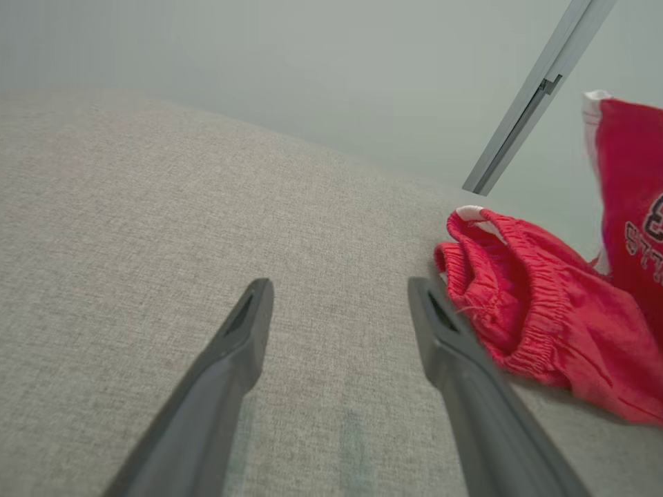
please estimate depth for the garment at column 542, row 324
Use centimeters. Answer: approx. 16.9 centimetres
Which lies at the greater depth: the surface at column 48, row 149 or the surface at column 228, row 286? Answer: the surface at column 48, row 149
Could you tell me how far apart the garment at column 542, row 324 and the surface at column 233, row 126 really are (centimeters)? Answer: approx. 33.1 centimetres
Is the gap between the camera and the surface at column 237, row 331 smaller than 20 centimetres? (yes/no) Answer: yes
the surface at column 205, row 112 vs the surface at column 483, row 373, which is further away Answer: the surface at column 205, row 112
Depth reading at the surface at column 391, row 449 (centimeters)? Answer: approx. 14.2 centimetres
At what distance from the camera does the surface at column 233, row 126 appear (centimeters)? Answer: approx. 36.1 centimetres
